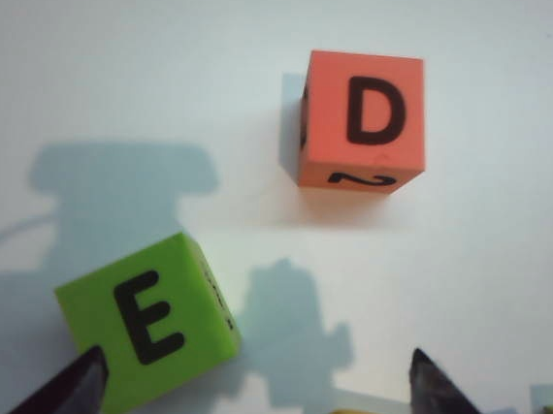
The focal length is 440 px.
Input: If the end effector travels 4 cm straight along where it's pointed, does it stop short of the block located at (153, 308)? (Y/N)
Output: Y.
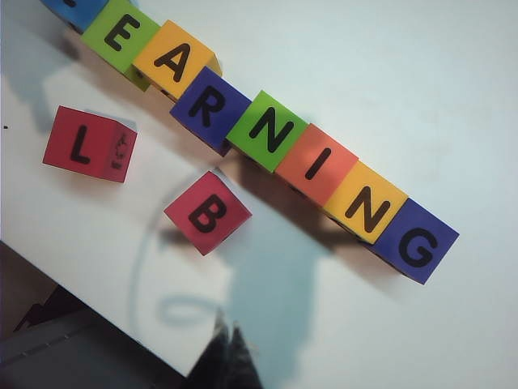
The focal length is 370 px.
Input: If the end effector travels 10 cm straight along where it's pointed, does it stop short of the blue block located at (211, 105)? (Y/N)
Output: Y.
